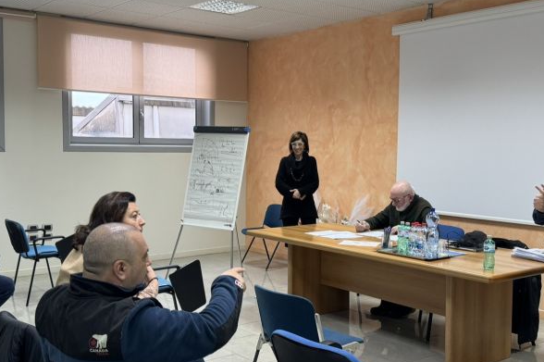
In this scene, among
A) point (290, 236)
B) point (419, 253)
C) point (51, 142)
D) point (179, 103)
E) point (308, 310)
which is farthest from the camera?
point (179, 103)

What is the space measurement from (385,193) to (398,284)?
7.72ft

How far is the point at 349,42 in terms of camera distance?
7310mm

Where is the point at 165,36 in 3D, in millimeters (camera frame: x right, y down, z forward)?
(-1297, -1750, 7953)

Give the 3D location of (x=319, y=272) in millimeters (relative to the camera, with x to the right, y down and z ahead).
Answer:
(401, 773, 5440)

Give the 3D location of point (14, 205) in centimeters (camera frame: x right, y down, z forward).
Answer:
(-277, 27, 699)

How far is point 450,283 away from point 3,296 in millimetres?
3098

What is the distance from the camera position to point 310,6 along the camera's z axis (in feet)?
21.6

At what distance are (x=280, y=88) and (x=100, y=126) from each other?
2300 millimetres

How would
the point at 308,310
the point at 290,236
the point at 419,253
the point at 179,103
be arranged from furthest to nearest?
1. the point at 179,103
2. the point at 290,236
3. the point at 419,253
4. the point at 308,310

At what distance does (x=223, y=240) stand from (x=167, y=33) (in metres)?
2.78

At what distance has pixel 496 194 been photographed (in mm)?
5805

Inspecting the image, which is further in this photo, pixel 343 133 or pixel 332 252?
pixel 343 133

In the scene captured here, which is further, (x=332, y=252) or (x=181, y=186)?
(x=181, y=186)

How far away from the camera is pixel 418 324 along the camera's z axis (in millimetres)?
5191

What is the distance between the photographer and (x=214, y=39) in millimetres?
8428

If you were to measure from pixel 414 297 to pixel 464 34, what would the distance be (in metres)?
2.74

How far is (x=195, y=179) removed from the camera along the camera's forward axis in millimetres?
6944

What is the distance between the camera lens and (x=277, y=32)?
320 inches

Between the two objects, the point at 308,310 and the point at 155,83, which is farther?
the point at 155,83

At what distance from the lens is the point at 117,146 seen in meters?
7.83

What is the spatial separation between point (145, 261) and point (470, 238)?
10.3ft

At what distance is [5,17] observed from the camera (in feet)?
22.5
